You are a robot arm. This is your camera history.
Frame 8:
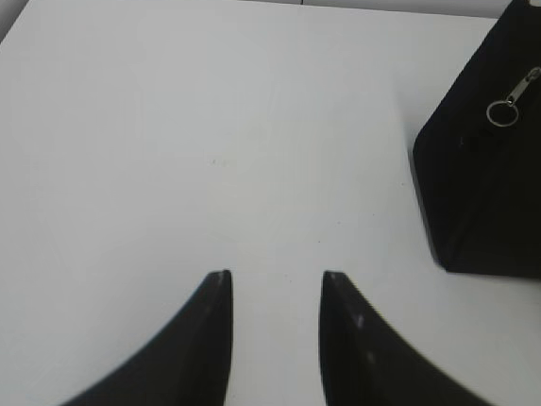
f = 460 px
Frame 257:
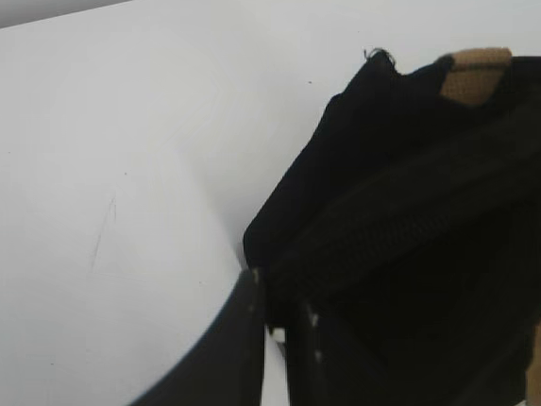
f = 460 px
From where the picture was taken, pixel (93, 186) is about 11 inches away.
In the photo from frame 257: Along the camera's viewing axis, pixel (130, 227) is 10 inches out.
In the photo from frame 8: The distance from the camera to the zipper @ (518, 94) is 12 inches.
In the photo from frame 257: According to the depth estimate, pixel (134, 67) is 13 inches from the camera.
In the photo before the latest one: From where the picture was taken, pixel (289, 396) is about 12 inches away.
